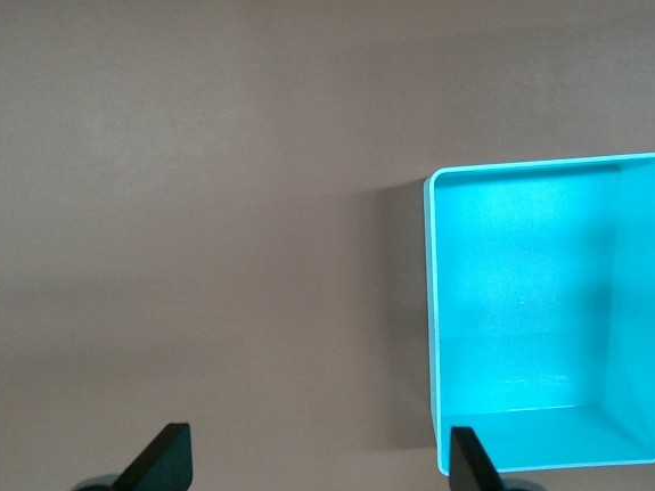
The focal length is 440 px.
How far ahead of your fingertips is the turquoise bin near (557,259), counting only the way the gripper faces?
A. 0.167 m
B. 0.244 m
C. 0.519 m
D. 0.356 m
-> D. 0.356 m
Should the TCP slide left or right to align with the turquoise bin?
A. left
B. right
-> B. right
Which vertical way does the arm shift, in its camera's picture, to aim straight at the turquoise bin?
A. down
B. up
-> B. up
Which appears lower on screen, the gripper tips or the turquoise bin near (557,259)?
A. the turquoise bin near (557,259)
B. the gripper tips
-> B. the gripper tips
